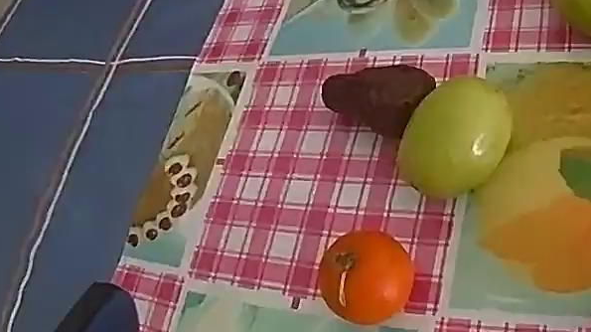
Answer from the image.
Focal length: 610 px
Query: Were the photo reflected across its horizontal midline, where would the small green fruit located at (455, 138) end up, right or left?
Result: Right.
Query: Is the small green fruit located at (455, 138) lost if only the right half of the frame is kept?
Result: No.
